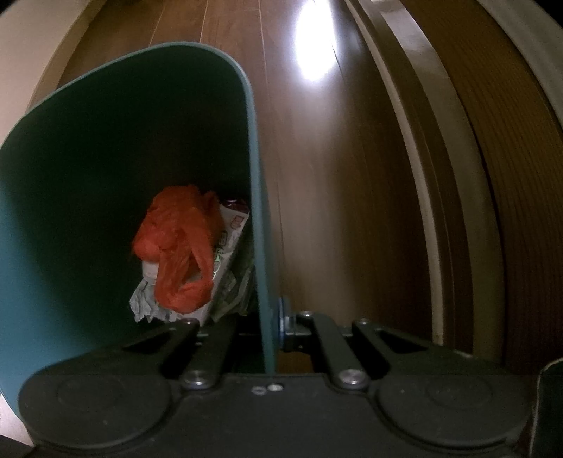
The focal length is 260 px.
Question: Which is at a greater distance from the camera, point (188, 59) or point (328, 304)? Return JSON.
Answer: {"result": "point (328, 304)"}

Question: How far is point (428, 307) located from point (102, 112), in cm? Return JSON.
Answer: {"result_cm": 43.9}

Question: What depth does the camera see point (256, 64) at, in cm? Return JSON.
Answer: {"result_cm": 41.3}

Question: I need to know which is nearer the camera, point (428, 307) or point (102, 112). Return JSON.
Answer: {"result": "point (102, 112)"}

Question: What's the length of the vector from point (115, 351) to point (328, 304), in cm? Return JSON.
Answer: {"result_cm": 31.9}

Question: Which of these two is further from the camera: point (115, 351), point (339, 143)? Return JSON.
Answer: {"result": "point (339, 143)"}

